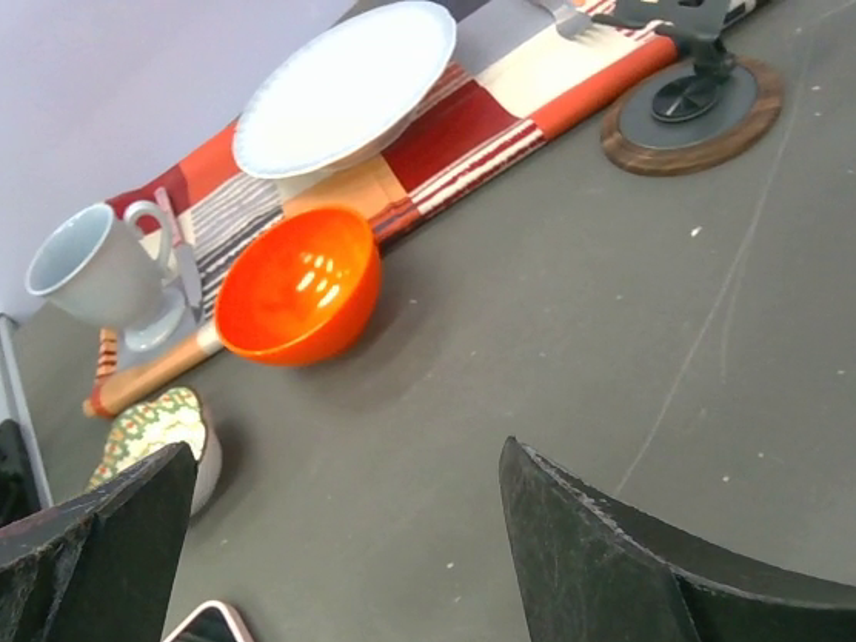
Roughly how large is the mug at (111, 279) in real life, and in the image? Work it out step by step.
True size ~ 10.2 cm
Edges: (88, 322), (153, 205)
Apparent size = sqrt((153 - 88)**2 + (322 - 205)**2) = 134 px
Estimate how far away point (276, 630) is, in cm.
30.4
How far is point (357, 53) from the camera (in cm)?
53.7
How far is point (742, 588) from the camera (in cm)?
6.7
